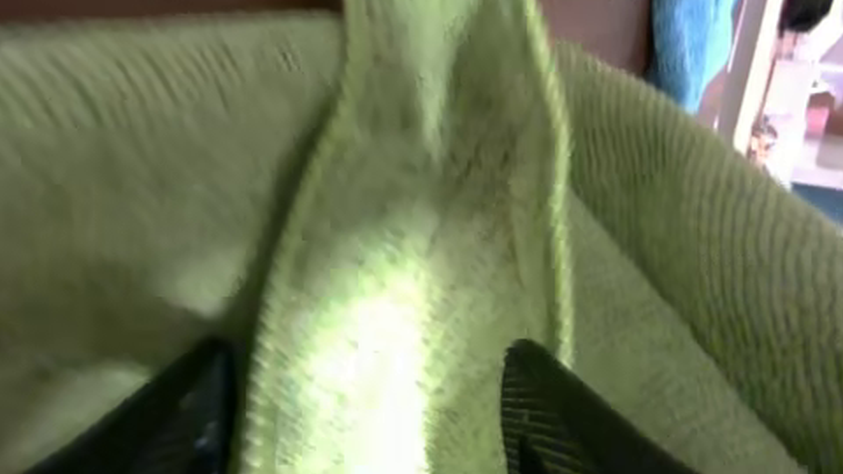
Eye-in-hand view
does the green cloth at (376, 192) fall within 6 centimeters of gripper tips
yes

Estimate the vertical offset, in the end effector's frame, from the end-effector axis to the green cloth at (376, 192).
2.1 centimeters up

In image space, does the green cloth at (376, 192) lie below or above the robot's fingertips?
above

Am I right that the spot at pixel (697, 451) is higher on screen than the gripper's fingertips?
no

